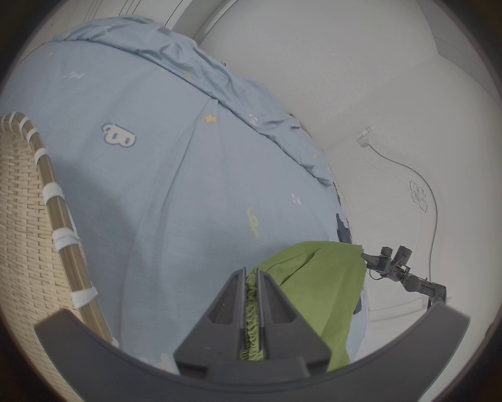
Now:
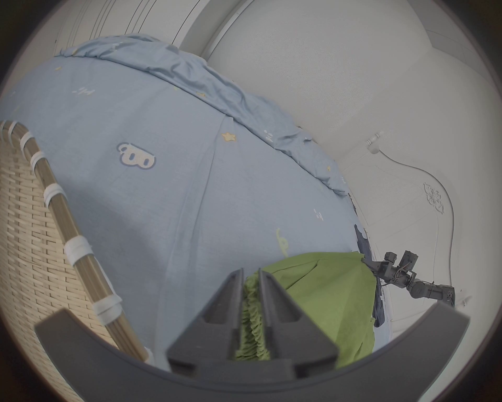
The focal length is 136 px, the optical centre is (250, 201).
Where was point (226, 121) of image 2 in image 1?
[210, 103]
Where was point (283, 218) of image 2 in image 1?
[256, 199]
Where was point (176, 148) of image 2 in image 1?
[156, 128]
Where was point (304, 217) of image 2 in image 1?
[280, 200]
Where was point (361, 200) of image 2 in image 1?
[346, 192]
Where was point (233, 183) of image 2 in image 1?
[208, 162]
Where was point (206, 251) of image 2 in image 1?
[175, 221]
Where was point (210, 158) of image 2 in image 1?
[188, 138]
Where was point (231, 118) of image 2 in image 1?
[216, 100]
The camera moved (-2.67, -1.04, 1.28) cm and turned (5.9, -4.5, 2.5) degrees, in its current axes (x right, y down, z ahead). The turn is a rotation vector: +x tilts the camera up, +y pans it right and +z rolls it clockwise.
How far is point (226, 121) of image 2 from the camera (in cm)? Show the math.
Match in image 1: (210, 103)
Lens distortion: too large to triangulate
Depth by eye ≈ 31.2 cm
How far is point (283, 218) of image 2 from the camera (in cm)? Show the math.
Match in image 1: (256, 199)
Lens distortion: small
With the camera's turn undone = (256, 199) rotated by (-5.9, 4.5, -2.5) degrees = (267, 213)
Shift in x = 267 - 283 = -16 px
Pixels from centre = 267 - 250 = 17 px
Depth = (focal length · move right - pixels from centre · move ahead) / shift = (136 · (-2.67) - 17 · 1.28) / (-16) = (-363.12 - 21.76) / (-16) = -384.88 / (-16) = 24.1 cm
